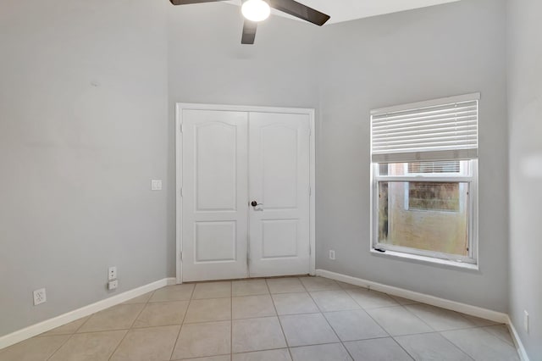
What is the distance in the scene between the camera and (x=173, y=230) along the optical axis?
3.04 metres

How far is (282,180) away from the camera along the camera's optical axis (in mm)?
3236

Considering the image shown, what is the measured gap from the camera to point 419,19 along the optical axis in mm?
2562

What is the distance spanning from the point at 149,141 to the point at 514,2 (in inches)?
137

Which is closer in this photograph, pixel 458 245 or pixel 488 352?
pixel 488 352

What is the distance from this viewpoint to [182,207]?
3049mm

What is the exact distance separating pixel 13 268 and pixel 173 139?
1.77m

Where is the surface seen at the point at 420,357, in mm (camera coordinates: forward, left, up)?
(1771, -1032, -1219)

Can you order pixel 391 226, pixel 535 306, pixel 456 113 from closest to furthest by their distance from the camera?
1. pixel 535 306
2. pixel 456 113
3. pixel 391 226

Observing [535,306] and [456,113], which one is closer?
[535,306]

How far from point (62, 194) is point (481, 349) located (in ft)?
11.5

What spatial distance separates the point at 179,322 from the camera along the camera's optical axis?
7.29ft

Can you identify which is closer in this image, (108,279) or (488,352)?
(488,352)

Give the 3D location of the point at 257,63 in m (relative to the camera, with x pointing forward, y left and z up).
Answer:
(3.16, 0.17, 1.45)

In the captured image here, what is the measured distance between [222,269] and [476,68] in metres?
3.30

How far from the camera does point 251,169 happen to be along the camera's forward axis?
125 inches

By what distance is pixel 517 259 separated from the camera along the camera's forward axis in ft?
6.35

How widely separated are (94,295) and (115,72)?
85.6 inches

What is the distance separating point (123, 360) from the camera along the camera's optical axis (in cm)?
175

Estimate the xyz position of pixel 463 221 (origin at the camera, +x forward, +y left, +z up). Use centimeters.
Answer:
(244, -183, -39)

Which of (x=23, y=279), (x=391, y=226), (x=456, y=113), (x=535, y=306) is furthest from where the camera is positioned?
(x=391, y=226)

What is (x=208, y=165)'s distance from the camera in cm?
310

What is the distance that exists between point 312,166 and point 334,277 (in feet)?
4.58
